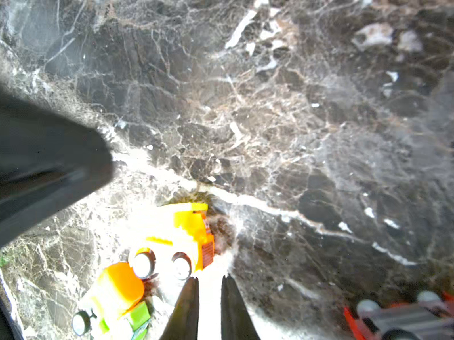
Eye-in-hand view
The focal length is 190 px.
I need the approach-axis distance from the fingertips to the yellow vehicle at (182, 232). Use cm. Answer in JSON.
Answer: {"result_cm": 1.6}
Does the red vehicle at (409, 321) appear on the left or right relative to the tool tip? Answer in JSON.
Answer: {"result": "right"}
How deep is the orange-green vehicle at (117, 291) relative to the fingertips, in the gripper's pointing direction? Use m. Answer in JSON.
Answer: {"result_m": 0.015}
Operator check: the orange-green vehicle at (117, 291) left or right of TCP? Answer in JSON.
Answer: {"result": "left"}
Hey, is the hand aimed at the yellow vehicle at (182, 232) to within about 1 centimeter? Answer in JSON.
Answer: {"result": false}
